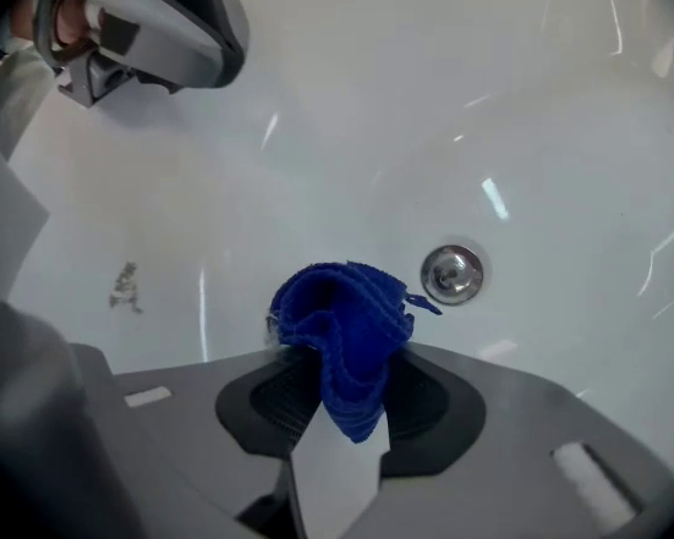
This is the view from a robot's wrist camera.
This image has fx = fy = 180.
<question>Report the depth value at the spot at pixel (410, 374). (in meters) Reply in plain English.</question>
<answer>The distance from the camera to the spot at pixel (410, 374) is 0.074 m.</answer>
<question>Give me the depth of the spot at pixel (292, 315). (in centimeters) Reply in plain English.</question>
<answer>The camera is separated from the spot at pixel (292, 315) by 10.0 cm.</answer>
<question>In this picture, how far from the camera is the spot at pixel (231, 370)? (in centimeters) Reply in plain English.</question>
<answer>The z-distance from the camera to the spot at pixel (231, 370) is 7.1 cm.</answer>
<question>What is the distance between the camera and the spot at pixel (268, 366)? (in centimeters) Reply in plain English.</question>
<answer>The camera is separated from the spot at pixel (268, 366) by 7.8 cm.</answer>
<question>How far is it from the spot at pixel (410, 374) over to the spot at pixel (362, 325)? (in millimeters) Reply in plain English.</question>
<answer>The vector from the spot at pixel (410, 374) to the spot at pixel (362, 325) has a length of 31 mm.</answer>
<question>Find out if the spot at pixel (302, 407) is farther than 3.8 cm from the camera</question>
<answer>yes</answer>
